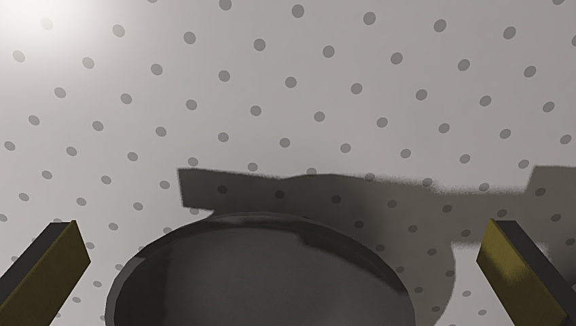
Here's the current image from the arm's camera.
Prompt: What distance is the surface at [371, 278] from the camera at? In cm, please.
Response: 13.0 centimeters

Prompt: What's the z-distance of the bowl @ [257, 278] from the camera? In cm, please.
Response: 14.5 centimeters

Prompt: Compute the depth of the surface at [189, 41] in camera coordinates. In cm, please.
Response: 10.8 centimeters

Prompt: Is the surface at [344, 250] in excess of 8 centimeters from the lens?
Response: yes

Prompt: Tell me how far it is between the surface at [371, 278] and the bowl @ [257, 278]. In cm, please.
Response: 4.4 centimeters

